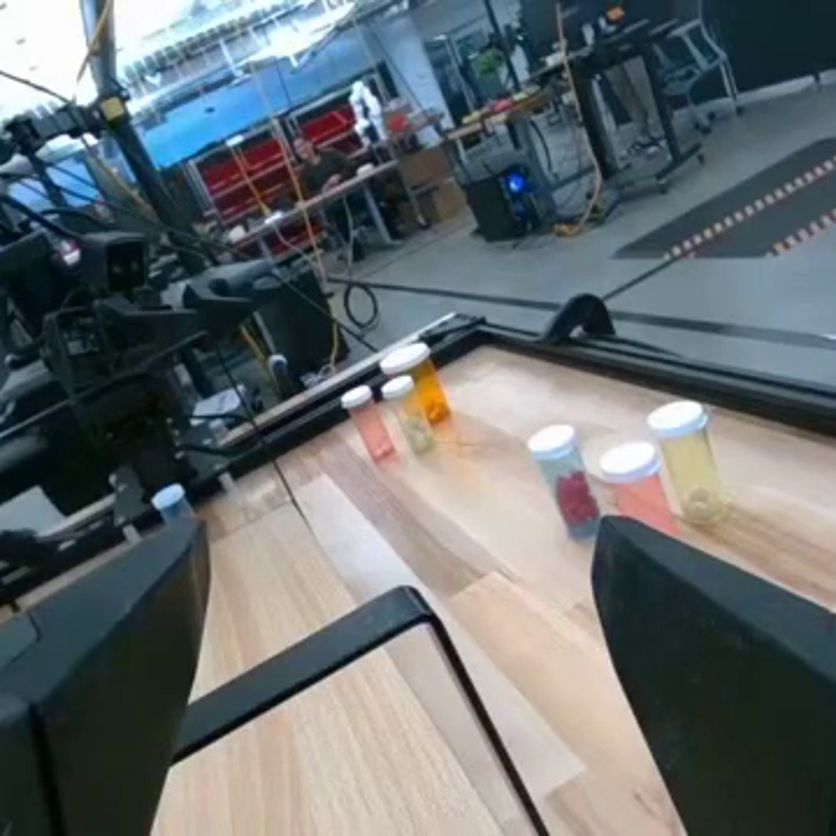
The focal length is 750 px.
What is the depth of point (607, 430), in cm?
53.6
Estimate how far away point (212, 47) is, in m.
4.015
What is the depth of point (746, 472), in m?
0.421
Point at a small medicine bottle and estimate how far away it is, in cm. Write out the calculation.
Location: (681, 419)
Edges: (672, 405), (716, 520)
Size in pixels = √((716 - 672)² + (520 - 405)²) = 123 px
True size ≈ 6.7 cm
Distance = focal length × true size / size in pixels = 750 × 6.7 / 123 = 40.9 cm
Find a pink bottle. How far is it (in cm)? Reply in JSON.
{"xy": [630, 463], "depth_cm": 36.6}
